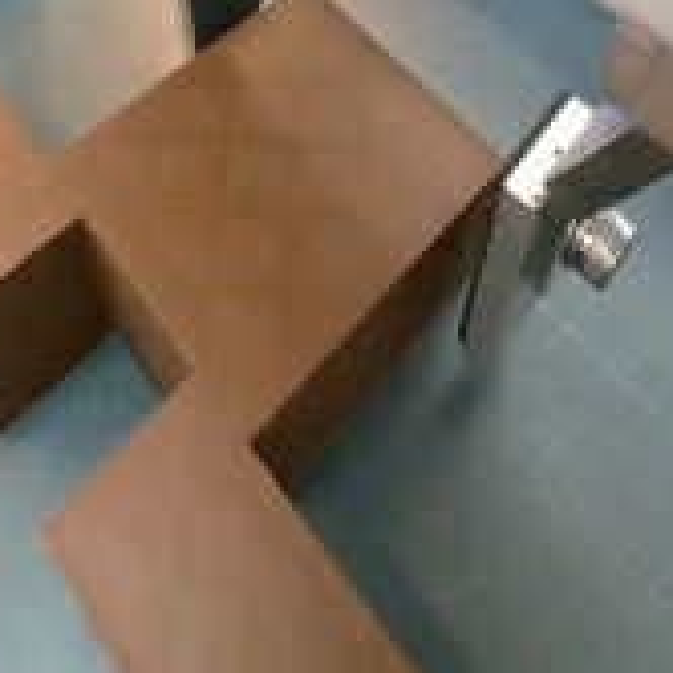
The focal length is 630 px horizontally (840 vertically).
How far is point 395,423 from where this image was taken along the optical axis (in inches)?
5.40

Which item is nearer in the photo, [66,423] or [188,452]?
[188,452]

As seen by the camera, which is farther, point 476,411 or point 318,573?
point 476,411

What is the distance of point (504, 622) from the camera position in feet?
0.40

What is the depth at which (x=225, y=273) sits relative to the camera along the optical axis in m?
0.11

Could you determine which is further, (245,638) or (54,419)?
(54,419)

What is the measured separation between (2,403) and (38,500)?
1.6cm

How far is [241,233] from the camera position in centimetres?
11.6

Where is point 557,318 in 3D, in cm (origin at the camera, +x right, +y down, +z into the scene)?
(5.2, -0.3, 15.2)

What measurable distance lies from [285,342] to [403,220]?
0.03m

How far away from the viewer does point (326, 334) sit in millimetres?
109

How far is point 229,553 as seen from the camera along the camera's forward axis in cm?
9.2

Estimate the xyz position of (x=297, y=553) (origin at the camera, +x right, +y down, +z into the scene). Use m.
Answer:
(-0.006, 0.024, 0.093)

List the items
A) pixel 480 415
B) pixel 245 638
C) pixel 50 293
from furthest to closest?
pixel 480 415 > pixel 50 293 > pixel 245 638

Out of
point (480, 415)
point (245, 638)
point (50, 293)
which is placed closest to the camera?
point (245, 638)

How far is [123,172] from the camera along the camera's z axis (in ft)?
0.39

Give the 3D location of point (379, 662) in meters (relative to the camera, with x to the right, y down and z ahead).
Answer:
(0.006, 0.034, 0.088)

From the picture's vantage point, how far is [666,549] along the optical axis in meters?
0.13

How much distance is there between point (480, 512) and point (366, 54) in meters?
0.08

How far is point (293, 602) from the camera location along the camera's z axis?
0.09 m

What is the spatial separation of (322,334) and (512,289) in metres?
0.04

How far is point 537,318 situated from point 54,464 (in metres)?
0.11

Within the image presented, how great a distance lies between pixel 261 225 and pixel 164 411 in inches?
1.29
